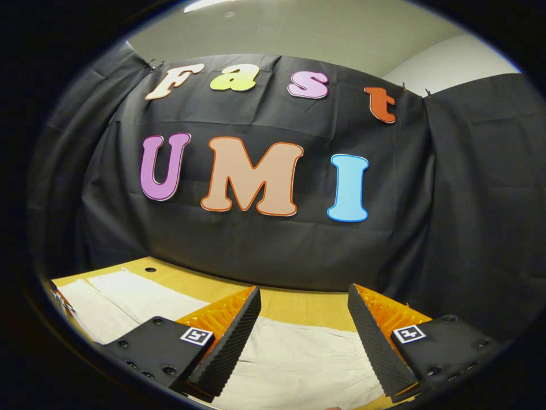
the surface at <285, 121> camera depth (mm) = 635
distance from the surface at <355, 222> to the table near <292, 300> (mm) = 409
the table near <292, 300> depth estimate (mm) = 593
